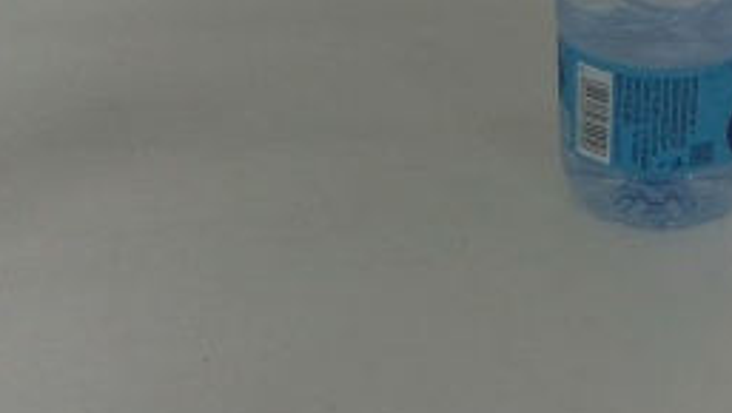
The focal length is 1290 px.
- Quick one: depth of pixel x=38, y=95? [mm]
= 531
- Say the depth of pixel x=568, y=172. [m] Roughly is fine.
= 0.43
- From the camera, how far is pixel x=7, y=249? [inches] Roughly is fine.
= 18
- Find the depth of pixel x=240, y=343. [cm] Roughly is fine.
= 39
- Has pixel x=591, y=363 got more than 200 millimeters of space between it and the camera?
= yes
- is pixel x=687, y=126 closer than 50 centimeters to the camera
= yes
